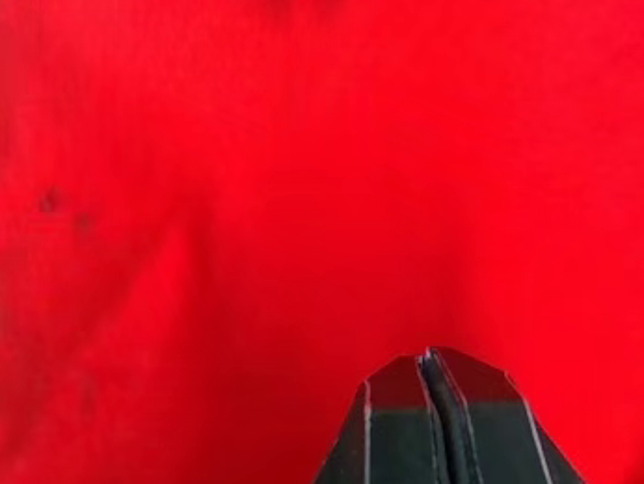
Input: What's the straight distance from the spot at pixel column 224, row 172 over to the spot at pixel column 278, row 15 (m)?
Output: 0.033 meters.
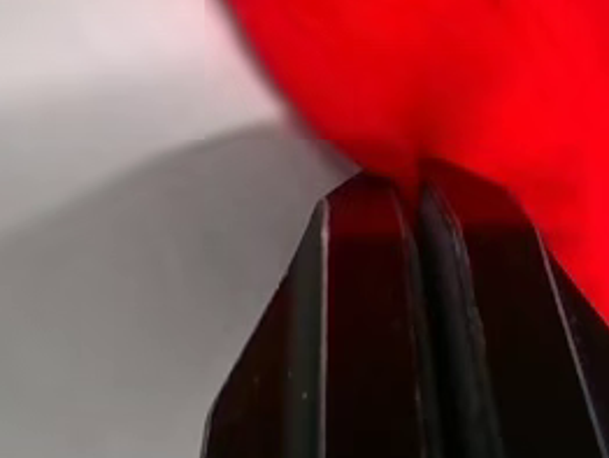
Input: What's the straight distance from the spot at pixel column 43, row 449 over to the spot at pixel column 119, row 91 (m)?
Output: 0.034 meters.
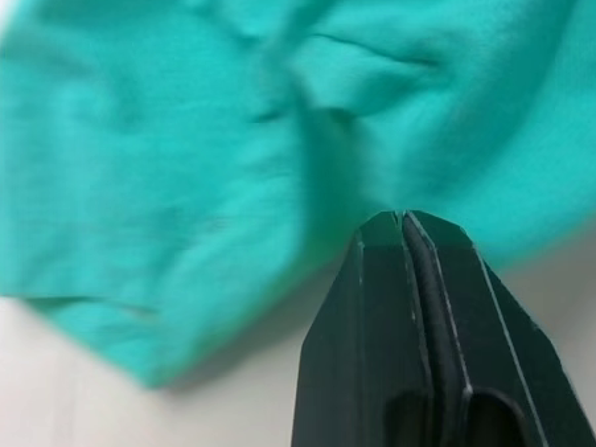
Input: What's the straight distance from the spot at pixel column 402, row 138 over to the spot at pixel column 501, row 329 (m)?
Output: 0.051 meters.
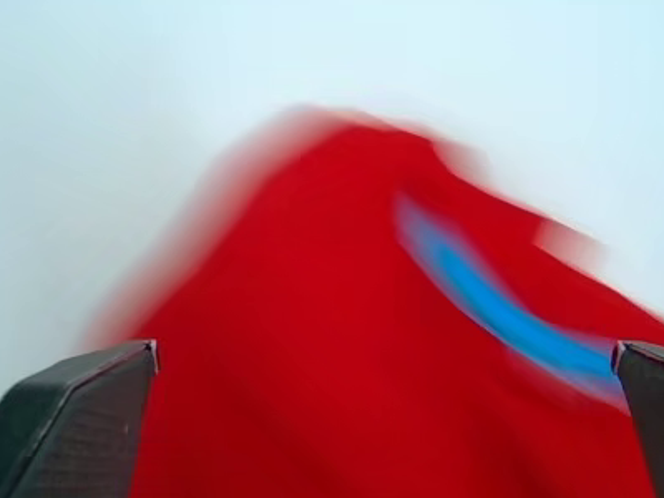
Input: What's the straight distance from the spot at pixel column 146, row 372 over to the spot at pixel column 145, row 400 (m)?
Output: 0.004 meters.
